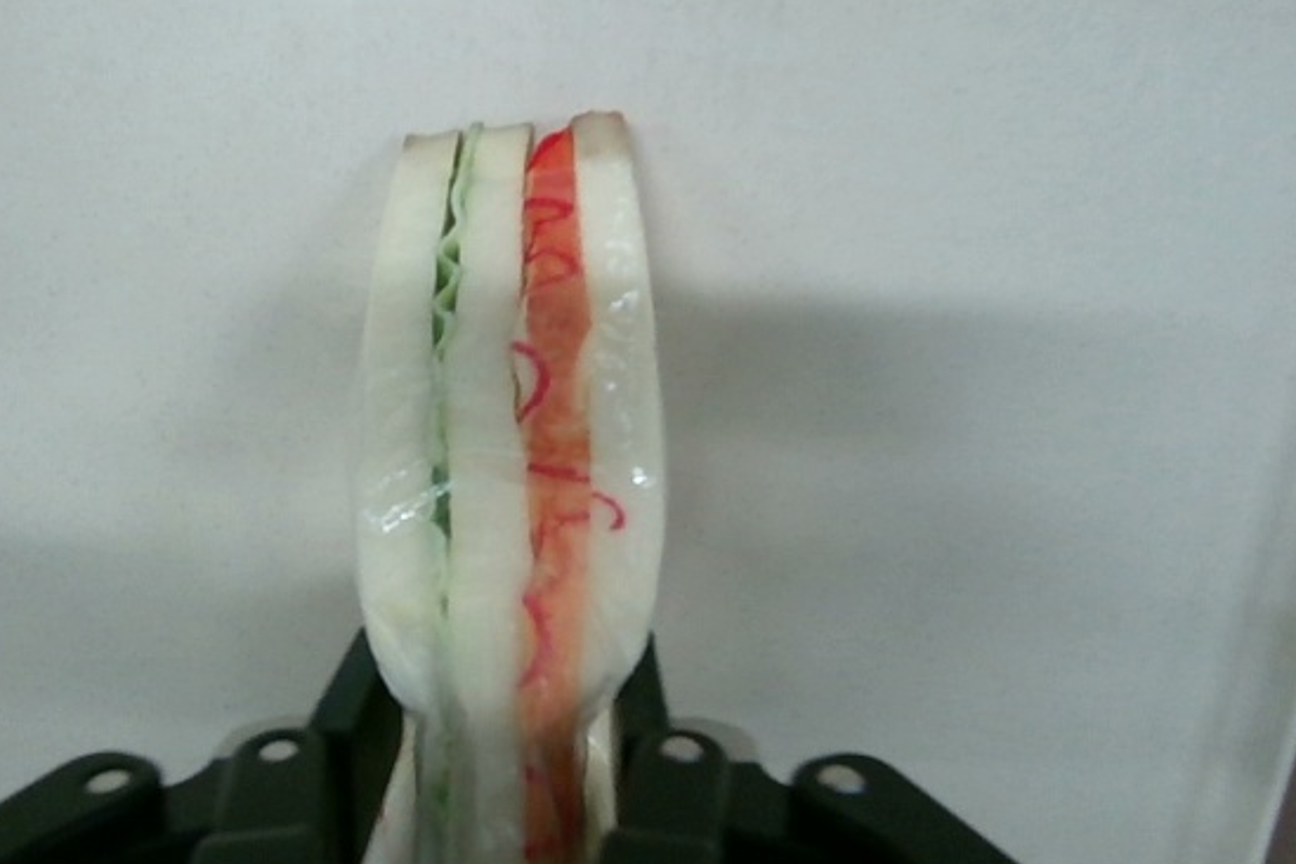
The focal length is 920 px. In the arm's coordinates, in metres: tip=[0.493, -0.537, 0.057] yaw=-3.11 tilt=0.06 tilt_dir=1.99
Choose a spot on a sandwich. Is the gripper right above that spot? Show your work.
Sandwich: pixel (513, 511)
Going straight down, the gripper lands at: (509, 673)
Gap right in the picture ≈ 0.003 m
Gap up in the picture ≈ 0.039 m
Picture right, in the arm's axes = (cos(yaw), sin(yaw)) = (cos(-3.11), sin(-3.11)) = (-1.000, -0.032)
Picture up, in the arm's axes = (-sin(yaw), cos(yaw)) = (0.032, -1.000)
Move = gap right × picture right + gap up × picture up = 0.003 × (-1.000, -0.032) + 0.039 × (0.032, -1.000) = (-0.002, -0.039) m
Goal = tip + move = (0.493, -0.537) + (-0.002, -0.039) = (0.491, -0.576) m
Distance to move = √((-0.002)² + (-0.039)²) = 0.039 m
Lined up (within 0.02 m)? 0.039 ≥ 0.02, so no
